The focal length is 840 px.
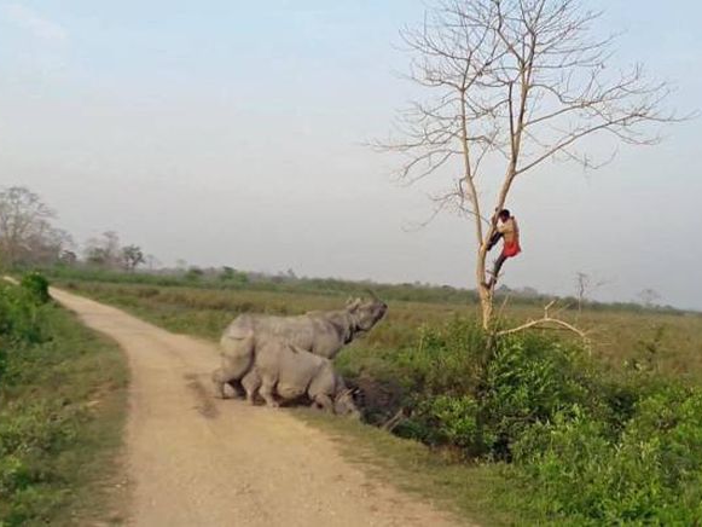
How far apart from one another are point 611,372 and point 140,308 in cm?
2776

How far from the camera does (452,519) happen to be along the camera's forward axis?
22.5 feet

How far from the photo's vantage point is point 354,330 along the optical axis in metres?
13.3

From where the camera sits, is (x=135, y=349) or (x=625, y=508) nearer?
(x=625, y=508)

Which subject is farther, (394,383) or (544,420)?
(394,383)

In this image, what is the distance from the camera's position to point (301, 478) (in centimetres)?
798

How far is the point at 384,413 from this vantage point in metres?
12.9

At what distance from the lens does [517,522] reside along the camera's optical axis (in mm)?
6717

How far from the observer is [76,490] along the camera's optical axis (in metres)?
7.41

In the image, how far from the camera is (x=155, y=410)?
11554 millimetres

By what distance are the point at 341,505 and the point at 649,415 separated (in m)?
4.66

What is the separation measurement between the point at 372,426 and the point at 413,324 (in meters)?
17.1

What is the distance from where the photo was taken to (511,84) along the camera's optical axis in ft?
34.3

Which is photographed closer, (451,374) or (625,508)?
(625,508)

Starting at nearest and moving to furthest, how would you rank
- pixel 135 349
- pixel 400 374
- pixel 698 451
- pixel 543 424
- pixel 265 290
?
pixel 698 451
pixel 543 424
pixel 400 374
pixel 135 349
pixel 265 290

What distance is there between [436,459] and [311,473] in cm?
164

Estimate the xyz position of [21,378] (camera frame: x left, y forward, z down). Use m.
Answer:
(6.15, 15.82, 2.15)

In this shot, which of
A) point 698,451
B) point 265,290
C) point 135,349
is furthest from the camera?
point 265,290

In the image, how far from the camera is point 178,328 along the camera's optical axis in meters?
26.6

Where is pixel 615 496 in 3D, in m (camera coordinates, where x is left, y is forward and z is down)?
(-2.12, 6.69, 1.86)

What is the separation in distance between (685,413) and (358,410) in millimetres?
4312

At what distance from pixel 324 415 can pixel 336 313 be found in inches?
99.5

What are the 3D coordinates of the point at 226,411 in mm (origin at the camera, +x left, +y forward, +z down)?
(1658, 11245, 1973)
